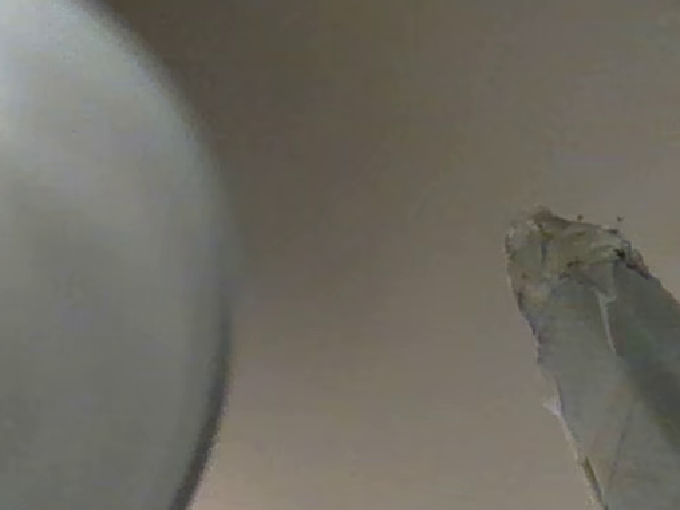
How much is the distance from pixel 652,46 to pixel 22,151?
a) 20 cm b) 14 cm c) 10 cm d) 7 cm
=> b)
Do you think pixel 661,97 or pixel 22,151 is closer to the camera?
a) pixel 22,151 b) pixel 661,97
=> a)
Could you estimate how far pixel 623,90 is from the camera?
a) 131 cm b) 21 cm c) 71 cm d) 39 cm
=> b)
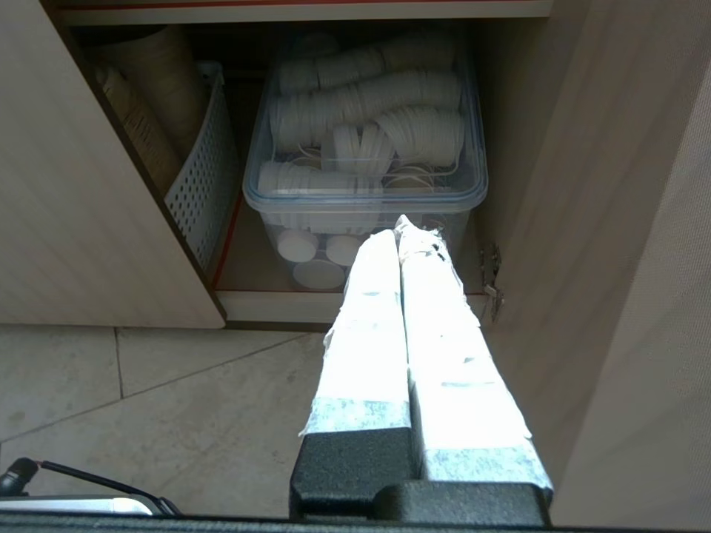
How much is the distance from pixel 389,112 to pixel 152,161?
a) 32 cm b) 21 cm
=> a)
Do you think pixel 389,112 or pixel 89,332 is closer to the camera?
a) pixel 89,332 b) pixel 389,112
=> b)
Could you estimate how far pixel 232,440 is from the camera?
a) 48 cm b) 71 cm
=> b)
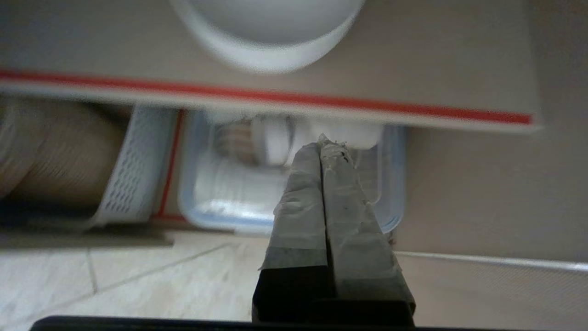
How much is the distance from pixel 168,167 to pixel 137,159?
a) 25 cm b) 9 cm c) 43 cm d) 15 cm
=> d)
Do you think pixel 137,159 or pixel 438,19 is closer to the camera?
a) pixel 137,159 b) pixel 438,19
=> b)
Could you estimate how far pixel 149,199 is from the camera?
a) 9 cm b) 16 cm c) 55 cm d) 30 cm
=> c)
